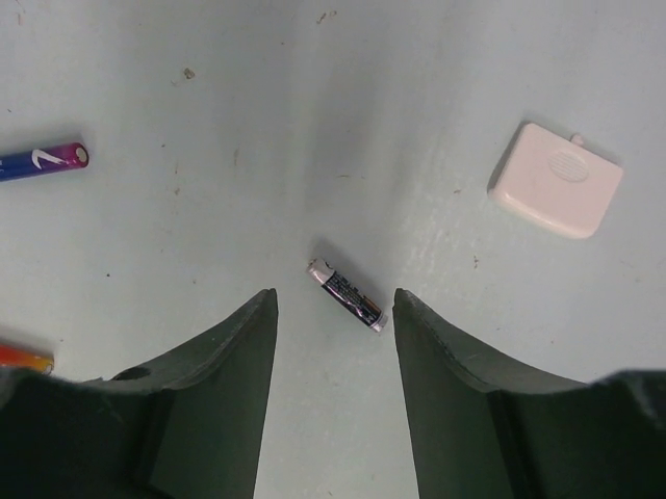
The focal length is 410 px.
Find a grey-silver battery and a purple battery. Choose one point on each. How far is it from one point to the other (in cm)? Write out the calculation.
Grey-silver battery: pixel (346, 293), depth ≈ 18.1 cm
Purple battery: pixel (68, 156), depth ≈ 15.9 cm
Gap across the image ≈ 12.4 cm
Depth gap = 18.1 - 15.9 = 2.2 cm
Straight-line distance = √(gap across the image² + depth gap²) = √(12.4² + 2.2²) = 12.6 cm
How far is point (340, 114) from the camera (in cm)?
16.6
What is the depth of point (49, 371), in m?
0.188
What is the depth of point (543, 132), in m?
0.166
